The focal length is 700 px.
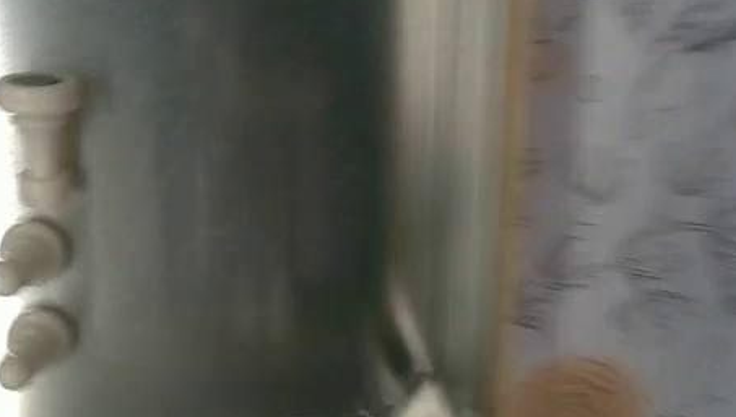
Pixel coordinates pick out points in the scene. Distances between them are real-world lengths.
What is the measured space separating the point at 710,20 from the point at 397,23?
0.234 ft

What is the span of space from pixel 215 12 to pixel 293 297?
0.225 feet

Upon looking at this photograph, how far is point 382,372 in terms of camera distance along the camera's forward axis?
6.93 inches

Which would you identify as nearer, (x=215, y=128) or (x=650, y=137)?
(x=215, y=128)

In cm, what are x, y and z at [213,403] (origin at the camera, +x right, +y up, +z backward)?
(-3.9, -4.9, -17.2)

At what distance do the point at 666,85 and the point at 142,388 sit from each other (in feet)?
0.474

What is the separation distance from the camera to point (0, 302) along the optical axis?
158 mm

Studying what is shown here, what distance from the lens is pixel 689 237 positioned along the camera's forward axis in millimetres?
184

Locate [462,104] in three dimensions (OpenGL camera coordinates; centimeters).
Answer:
(2.0, 2.3, -16.4)

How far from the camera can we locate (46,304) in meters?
0.159

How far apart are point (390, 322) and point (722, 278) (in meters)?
0.084

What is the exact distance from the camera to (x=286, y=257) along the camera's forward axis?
6.51 inches

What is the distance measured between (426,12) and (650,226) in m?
0.077

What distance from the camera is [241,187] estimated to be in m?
0.160

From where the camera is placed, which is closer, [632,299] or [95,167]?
[95,167]

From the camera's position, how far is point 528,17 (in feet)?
0.541

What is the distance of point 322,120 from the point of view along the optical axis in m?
0.159

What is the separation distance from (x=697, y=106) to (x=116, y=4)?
13.5 centimetres

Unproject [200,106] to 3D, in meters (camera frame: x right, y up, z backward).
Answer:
(-0.038, 0.023, -0.154)

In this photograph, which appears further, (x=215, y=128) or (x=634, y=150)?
(x=634, y=150)

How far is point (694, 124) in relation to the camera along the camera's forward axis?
0.177 m
